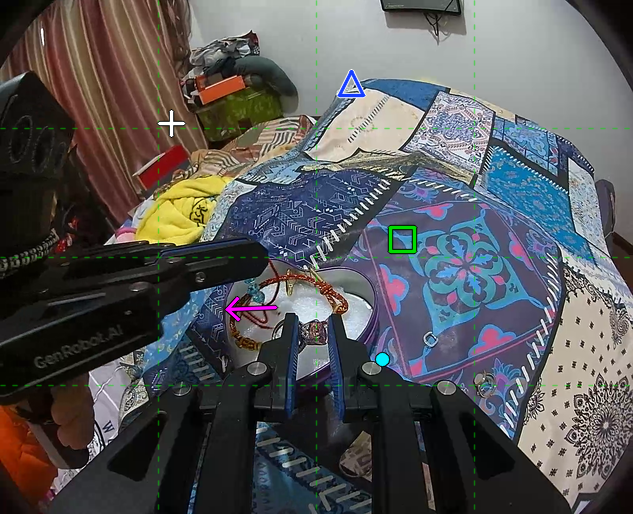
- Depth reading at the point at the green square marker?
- Looks like 198 mm.
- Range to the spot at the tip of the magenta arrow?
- Estimated at 156 mm.
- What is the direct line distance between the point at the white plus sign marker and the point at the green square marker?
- Close to 1844 mm.
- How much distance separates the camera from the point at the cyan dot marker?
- Approximately 149 mm.
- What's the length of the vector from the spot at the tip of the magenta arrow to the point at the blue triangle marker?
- I get 1542 mm.
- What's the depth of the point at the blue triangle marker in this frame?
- It's roughly 1177 mm from the lens.
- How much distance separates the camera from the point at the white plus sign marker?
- Maybe 1349 mm.
